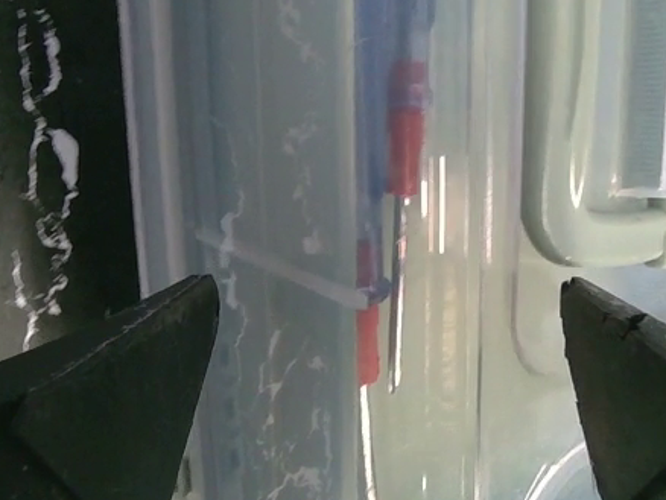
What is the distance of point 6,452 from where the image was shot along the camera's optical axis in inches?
2.94

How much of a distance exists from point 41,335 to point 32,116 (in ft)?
0.33

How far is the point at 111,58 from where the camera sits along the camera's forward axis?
27.7cm

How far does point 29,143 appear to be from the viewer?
269 mm

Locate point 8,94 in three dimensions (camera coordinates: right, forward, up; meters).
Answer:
(-0.138, 0.262, 0.067)

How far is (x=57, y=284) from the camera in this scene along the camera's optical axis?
0.940 ft

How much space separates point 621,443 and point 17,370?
0.10m

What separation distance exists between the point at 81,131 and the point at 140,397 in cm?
20.2

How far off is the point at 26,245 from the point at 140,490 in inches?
7.83

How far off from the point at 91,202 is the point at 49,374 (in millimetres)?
214

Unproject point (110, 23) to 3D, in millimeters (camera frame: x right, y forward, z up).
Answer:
(-101, 273, 103)

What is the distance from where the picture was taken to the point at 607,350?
0.11m

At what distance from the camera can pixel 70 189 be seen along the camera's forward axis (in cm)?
28.1

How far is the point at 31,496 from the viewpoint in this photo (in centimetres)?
8.0

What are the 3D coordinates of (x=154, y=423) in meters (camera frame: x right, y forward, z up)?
(-0.033, 0.117, -0.032)

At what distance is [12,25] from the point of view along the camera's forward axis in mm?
257

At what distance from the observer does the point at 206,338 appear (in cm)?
14.6
